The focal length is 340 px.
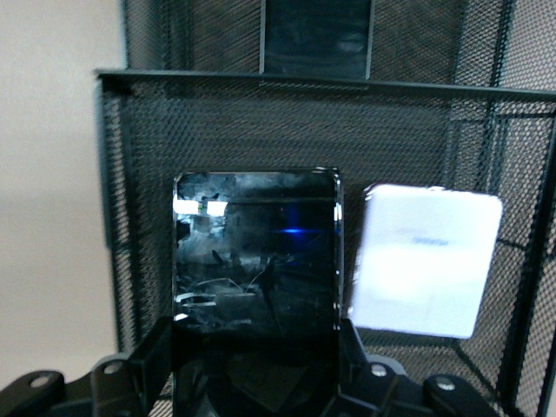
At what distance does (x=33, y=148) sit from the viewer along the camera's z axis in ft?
0.994

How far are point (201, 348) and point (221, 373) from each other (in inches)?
0.54

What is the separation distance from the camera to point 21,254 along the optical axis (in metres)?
0.321

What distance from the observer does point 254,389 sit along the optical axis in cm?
14.2

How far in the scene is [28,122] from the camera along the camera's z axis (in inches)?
11.74

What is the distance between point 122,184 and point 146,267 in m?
0.059

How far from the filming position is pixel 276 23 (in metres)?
0.214

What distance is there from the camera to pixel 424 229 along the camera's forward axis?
18.2 centimetres

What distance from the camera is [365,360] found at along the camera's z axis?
4.59 inches

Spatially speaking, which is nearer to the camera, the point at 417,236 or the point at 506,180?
the point at 417,236

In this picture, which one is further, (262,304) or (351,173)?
(351,173)

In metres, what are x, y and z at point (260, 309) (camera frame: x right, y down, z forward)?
(-0.008, 0.043, 0.144)

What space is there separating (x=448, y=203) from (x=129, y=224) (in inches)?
6.84

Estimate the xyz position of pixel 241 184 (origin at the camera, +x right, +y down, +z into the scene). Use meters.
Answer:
(-0.017, -0.011, 0.144)

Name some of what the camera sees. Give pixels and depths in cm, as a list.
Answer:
- long black phone (256, 252): 14.4 cm
- small squarish lavender-white phone (426, 261): 18.4 cm

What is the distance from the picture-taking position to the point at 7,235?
1.040ft

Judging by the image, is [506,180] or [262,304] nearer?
[262,304]

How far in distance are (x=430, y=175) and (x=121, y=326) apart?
28.5 cm
